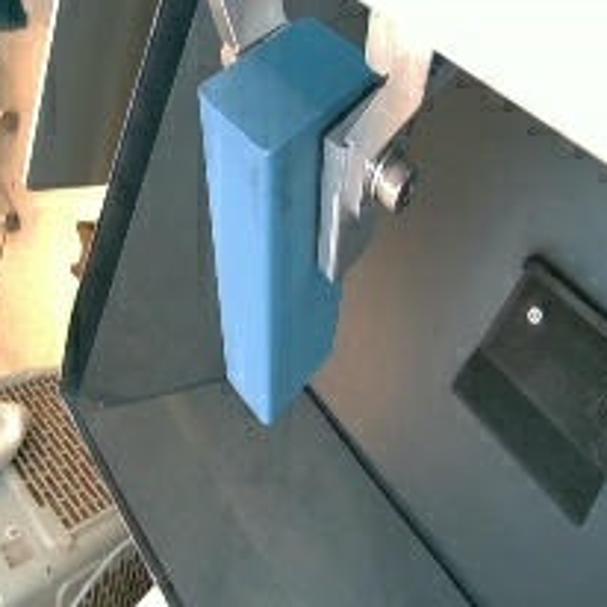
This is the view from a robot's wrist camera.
Question: Work out how far the pale grey-blue long rectangular block near column 275, row 204 is from the point at column 413, row 340. Answer in centimetres.
Answer: About 36 centimeters.

Question: Work out how far the point at column 104, row 331 is from the point at column 216, row 467. Answer in centimetres.
Answer: About 16 centimeters.

Question: Work out how far the point at column 42, row 154 is from the point at column 154, row 104. Answer in centimetres.
Answer: About 11 centimeters.

Question: Work out how far the point at column 275, row 278 is from the point at column 33, row 222. Answer in centimetres.
Answer: About 236 centimeters.

Question: Find the difference in distance from the camera, the point at column 216, row 467 versus the point at column 275, row 278. Answer in centimetres.
Answer: Around 35 centimeters, I think.

